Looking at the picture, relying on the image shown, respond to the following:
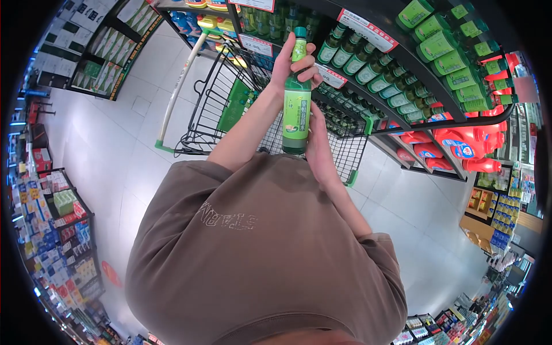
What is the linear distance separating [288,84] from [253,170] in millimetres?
177

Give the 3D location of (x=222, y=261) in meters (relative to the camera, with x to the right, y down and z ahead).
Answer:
(-0.058, 0.096, 0.163)

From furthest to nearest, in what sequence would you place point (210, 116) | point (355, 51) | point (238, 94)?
point (238, 94) > point (210, 116) > point (355, 51)

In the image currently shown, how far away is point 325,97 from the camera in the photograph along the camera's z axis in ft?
2.619

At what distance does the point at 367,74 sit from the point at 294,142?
15.50 inches

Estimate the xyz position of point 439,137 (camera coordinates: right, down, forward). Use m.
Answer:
(0.805, -0.167, 0.594)

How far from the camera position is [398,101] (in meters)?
0.482

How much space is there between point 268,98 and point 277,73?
0.054 metres

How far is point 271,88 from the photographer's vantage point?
31.6 centimetres

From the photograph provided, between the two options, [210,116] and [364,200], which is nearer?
[210,116]

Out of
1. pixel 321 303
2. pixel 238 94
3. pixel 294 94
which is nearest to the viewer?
pixel 321 303

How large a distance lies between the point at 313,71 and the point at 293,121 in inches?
3.79

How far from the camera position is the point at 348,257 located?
0.227 meters

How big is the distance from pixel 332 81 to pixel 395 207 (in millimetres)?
1509

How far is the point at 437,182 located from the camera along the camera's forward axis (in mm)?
1461

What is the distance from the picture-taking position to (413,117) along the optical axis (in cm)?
50.2

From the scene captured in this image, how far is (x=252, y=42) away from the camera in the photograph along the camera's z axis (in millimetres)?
537

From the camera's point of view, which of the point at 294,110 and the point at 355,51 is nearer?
the point at 294,110

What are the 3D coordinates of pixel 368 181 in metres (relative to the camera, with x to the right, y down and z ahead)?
(0.836, 0.103, 1.486)

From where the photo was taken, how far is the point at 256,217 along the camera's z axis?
9.31 inches

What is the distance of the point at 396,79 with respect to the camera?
16.26 inches

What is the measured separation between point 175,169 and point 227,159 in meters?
0.107

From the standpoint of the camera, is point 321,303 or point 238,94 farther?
point 238,94
